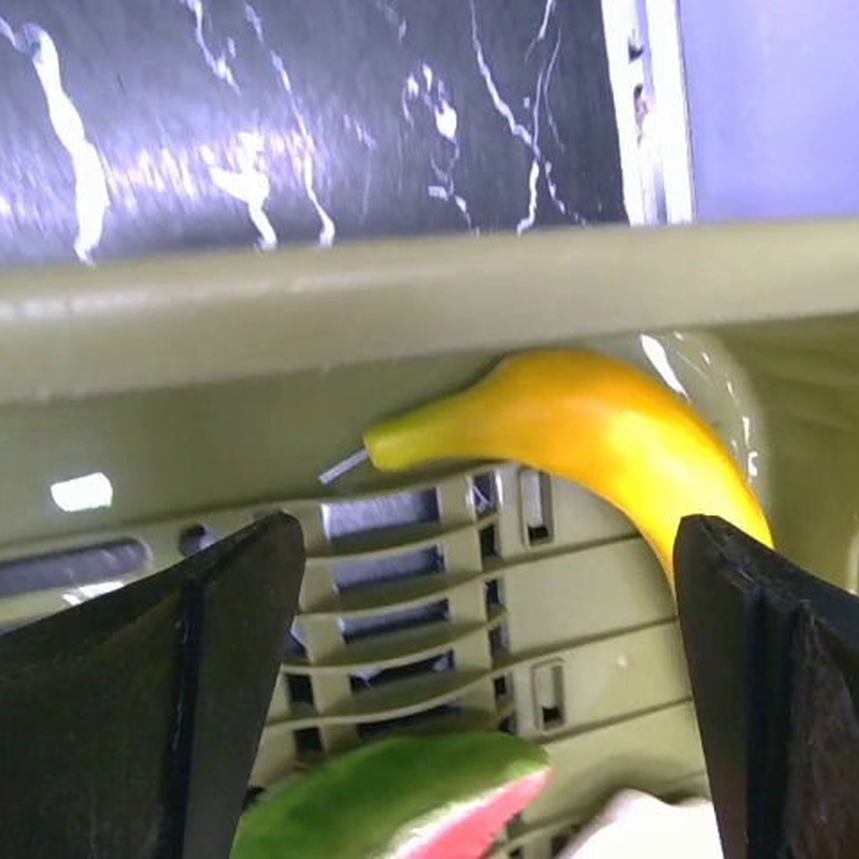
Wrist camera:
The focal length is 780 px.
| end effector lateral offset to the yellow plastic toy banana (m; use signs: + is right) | 0.02 |
